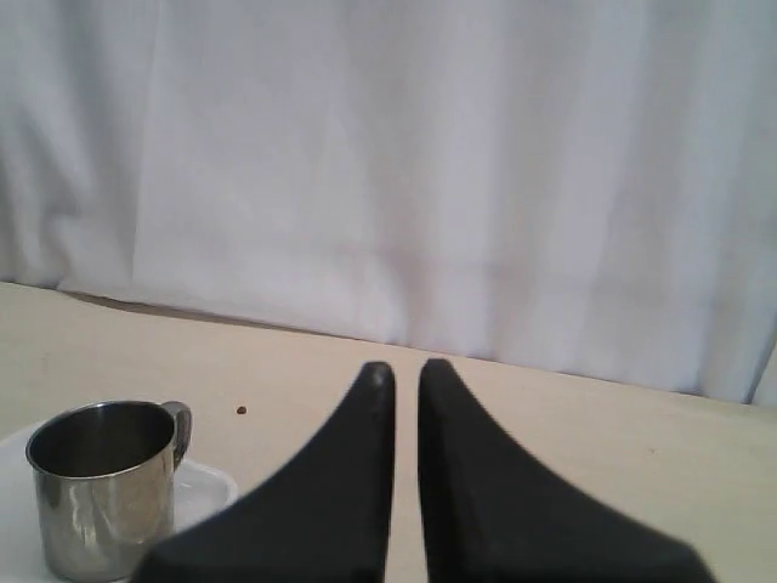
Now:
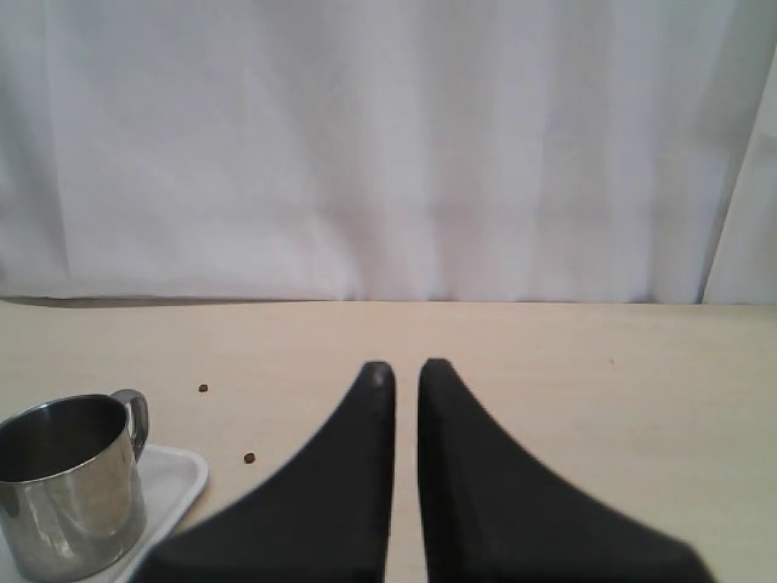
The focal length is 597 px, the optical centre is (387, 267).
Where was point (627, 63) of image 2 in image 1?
[702, 154]
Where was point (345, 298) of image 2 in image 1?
[388, 341]
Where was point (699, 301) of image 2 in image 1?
[748, 402]
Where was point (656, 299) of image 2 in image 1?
[704, 393]
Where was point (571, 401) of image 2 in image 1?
[605, 486]
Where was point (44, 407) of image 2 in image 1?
[99, 407]
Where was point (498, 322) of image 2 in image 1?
[538, 390]
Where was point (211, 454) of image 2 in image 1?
[242, 479]
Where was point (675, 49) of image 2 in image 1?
[753, 147]
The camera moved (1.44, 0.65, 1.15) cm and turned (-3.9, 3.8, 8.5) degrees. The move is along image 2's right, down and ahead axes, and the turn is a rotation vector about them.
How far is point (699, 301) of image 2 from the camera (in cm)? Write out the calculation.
Same point in image 1: (748, 402)
Lens distortion: small
With the camera's turn undone = (748, 402) rotated by (3.9, -3.8, -8.5) degrees = (705, 307)
Shift in x = 705 - 699 = 6 px, too small to triangulate
Depth ~ 76.9 cm
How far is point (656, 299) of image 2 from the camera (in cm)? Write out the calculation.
Same point in image 1: (704, 393)
Lens distortion: small
With the camera's turn undone = (704, 393) rotated by (3.9, -3.8, -8.5) degrees = (664, 305)
Shift in x = 664 - 656 = 8 px, too small to triangulate
Depth ~ 77.0 cm
